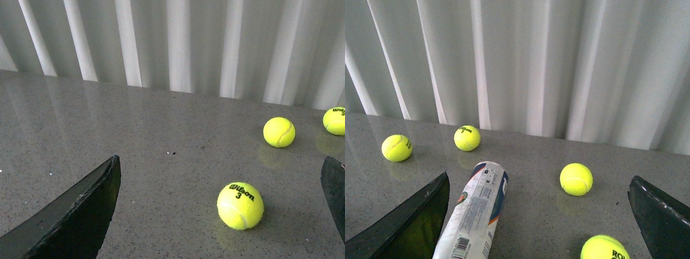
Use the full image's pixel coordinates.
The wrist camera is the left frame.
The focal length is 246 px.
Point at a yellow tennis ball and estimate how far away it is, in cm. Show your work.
Location: (240, 205)
Edge pixels: (217, 206), (264, 206)
Span in the image = 264 - 217 = 47 px
True span: about 6.8 cm
Distance = focal length * true span / span in the image = 246 * 6.8 / 47 = 35.6 cm
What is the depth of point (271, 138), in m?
0.531
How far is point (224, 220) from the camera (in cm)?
36.0
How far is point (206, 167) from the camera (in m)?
0.480
